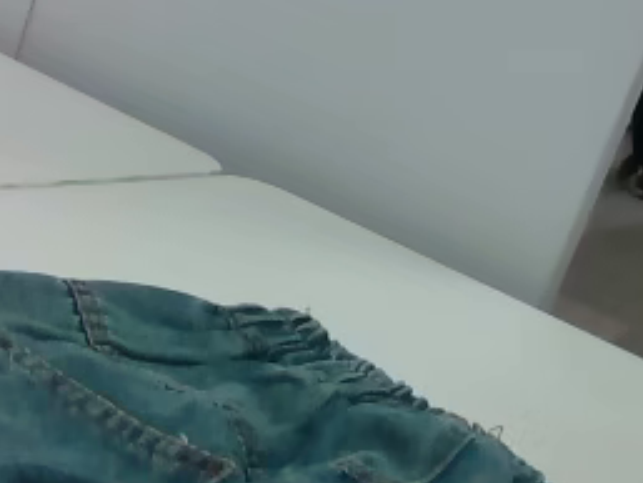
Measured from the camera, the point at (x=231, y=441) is 0.47m away.
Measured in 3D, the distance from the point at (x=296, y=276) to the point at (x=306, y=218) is 0.12m.
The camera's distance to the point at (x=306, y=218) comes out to 0.83m.
